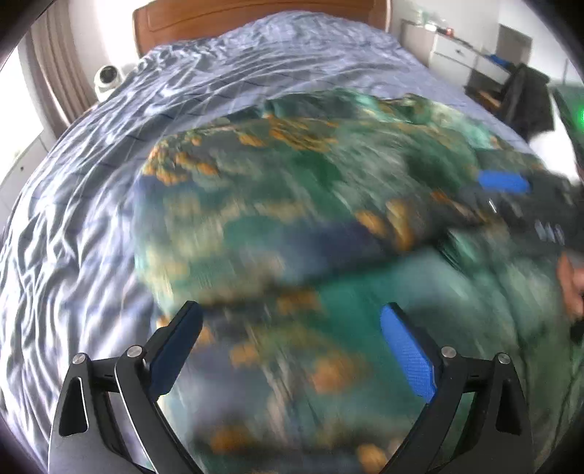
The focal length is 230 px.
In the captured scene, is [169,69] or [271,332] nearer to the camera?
[271,332]

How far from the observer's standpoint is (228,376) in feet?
0.31

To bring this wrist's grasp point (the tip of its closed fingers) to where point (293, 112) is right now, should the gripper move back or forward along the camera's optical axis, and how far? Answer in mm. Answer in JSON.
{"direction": "forward", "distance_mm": 91}

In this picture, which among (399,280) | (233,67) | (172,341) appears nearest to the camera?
(172,341)

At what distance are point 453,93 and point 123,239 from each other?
86.4cm

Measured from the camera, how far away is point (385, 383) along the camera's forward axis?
9.2 cm

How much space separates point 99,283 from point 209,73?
0.65 m

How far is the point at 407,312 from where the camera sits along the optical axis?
0.373 feet

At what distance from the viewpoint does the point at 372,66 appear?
20.79 inches

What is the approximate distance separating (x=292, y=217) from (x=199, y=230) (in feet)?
0.18

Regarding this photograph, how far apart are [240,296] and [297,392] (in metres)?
0.06

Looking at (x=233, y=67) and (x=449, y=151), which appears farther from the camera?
(x=233, y=67)

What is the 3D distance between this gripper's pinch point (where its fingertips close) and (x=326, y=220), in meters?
0.05

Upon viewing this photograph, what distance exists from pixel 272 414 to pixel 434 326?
102 millimetres

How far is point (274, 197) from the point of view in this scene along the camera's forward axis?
141mm

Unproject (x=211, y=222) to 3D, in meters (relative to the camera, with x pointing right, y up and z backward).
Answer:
(-0.046, 0.012, -0.126)

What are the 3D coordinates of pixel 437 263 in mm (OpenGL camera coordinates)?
(100, -14, -131)

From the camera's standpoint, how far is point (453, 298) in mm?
116

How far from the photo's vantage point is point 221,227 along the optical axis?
12.5cm

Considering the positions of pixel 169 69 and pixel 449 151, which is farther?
pixel 169 69

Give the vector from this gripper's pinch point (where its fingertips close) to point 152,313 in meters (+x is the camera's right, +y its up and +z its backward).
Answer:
(-0.097, -0.014, -0.002)

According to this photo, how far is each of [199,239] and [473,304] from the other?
0.18 metres

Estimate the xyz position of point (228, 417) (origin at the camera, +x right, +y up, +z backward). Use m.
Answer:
(-0.029, -0.083, -0.081)

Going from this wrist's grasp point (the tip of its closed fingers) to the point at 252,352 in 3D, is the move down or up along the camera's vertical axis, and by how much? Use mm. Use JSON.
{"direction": "down", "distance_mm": 19}

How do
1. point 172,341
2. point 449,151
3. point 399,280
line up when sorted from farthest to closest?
point 449,151
point 399,280
point 172,341

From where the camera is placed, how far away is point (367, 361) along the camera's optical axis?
0.328 ft

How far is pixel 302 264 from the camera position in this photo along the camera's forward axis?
12.3 centimetres
